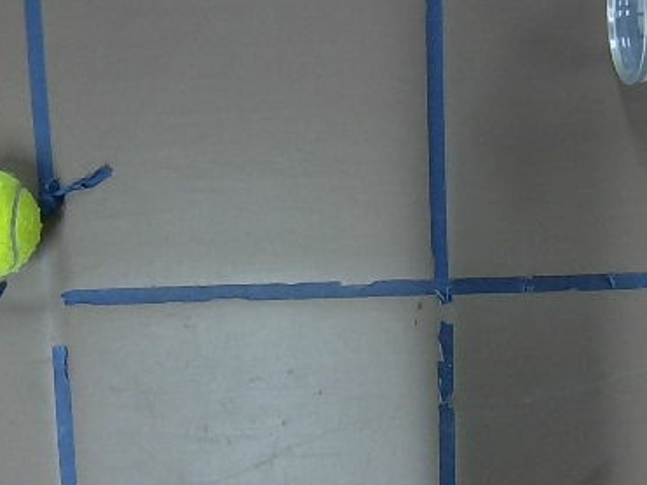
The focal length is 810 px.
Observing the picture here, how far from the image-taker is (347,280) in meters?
0.50

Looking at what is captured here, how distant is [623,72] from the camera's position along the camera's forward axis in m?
0.46

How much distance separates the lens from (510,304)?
492 millimetres

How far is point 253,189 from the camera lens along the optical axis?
50.1 centimetres

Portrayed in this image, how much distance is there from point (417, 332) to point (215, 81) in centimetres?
19.7

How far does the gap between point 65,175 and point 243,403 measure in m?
0.18

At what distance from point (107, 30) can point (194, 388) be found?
22.4 centimetres

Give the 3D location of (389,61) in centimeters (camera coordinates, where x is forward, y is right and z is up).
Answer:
(48.6, 4.0, 10.9)

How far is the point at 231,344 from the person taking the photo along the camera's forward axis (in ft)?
1.68

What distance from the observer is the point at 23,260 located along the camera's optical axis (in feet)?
1.60

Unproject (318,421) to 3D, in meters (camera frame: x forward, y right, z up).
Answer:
(0.510, -0.003, -0.113)

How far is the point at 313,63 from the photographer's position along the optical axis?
49.1cm

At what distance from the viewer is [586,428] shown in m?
0.49

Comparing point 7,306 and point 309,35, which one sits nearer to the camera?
point 309,35

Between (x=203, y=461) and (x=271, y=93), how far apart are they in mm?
235

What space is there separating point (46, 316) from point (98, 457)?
0.313 feet

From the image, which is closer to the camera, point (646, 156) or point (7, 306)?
point (646, 156)

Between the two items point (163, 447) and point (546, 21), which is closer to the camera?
point (546, 21)

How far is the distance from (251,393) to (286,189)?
0.427 ft

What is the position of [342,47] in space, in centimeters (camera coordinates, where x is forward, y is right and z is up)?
(48.9, 1.2, 11.7)

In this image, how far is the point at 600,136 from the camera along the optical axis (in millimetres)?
478
